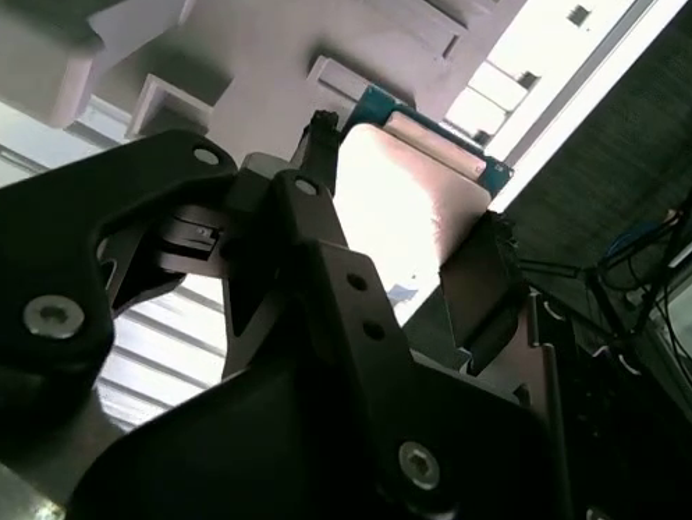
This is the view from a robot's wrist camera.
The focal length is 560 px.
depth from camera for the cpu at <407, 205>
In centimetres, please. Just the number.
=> 14.4
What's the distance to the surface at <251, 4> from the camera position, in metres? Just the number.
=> 0.271
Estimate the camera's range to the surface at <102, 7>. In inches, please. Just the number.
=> 6.8
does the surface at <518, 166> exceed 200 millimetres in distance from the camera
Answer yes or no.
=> Yes.
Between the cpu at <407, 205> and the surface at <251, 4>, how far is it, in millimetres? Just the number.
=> 181
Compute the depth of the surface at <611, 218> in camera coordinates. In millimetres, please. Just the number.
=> 1293
